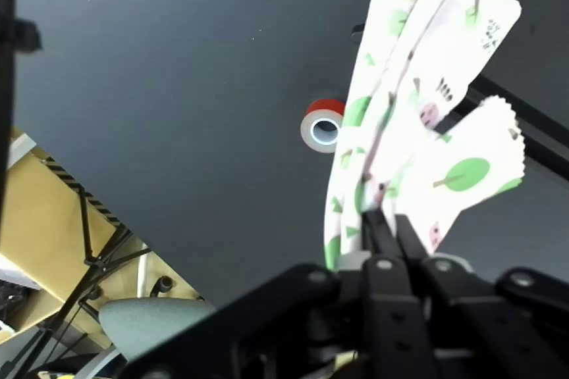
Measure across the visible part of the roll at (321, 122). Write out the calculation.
Real span ≈ 5.5 cm
Edges: (314, 150), (327, 99)
Span in pixels = sqrt((327 - 314)^2 + (150 - 99)^2) = 53 px
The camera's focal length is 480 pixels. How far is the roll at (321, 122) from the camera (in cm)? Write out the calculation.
Depth = focal length * real span / span in pixels = 480 * 5.5 / 53 = 49.8 cm
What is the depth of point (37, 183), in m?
1.37
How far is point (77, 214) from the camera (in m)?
1.43
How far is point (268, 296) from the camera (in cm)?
11.2
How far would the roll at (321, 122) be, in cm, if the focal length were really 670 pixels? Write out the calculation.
Depth = focal length * real span / span in pixels = 670 * 5.5 / 53 = 69.5 cm
